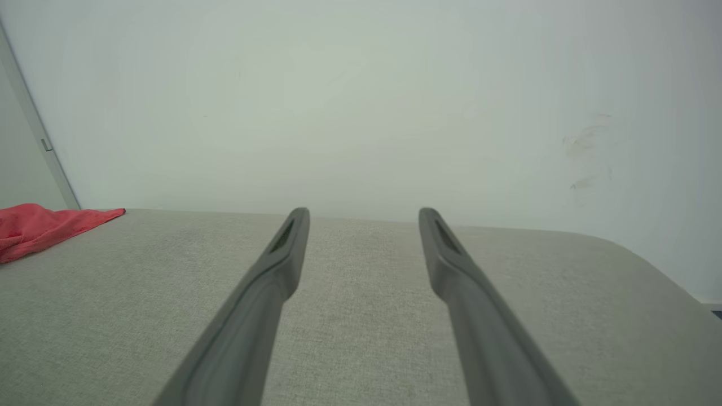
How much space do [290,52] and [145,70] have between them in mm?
370

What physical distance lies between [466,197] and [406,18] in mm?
394

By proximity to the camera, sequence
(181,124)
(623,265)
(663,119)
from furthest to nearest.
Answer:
(181,124), (663,119), (623,265)

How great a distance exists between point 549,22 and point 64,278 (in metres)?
0.85

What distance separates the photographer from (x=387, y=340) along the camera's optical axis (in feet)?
0.82

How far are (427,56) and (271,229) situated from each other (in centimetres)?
44.2

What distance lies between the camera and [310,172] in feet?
2.20

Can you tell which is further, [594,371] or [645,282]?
[645,282]

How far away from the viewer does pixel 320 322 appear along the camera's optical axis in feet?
0.88

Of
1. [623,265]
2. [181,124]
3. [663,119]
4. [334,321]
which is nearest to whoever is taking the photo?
[334,321]

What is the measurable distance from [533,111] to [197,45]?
2.393 feet

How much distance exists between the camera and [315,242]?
1.337 feet

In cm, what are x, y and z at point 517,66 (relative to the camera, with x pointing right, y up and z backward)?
(30.1, 25.8, -52.0)

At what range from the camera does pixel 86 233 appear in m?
0.45

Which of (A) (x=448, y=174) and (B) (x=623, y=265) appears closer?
(B) (x=623, y=265)

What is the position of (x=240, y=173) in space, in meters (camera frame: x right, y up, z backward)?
(-0.309, 0.069, -0.704)

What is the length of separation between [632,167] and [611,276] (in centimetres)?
37.0

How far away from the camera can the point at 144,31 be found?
599mm

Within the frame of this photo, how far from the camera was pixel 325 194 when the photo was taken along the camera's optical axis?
2.257 ft

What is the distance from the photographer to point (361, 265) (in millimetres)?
352

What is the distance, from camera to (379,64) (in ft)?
1.82

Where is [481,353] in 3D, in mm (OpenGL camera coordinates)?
(27, -34, -60)

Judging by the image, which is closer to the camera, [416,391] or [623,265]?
[416,391]
